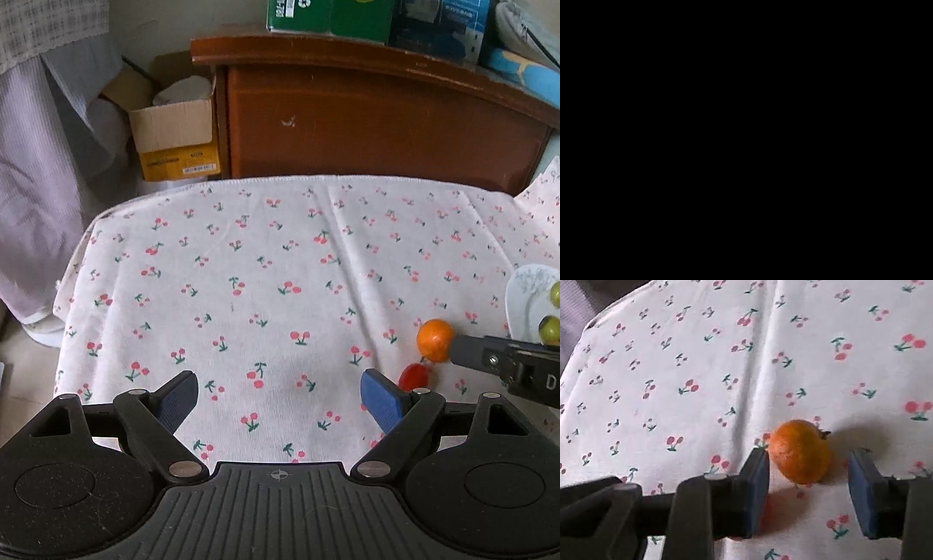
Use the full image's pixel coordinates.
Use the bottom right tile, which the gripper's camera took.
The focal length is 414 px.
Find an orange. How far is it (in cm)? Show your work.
Location: (801, 450)
Endpoints: (776, 428), (825, 476)
Size in the image = √((825 - 776)² + (476 - 428)²) = 69 px
Real size ≈ 3.4 cm
Depth = focal length · real size / size in the image = 414 · 3.4 / 69 = 20.4 cm
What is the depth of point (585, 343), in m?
0.401
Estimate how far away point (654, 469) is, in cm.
24.9
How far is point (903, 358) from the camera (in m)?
0.232
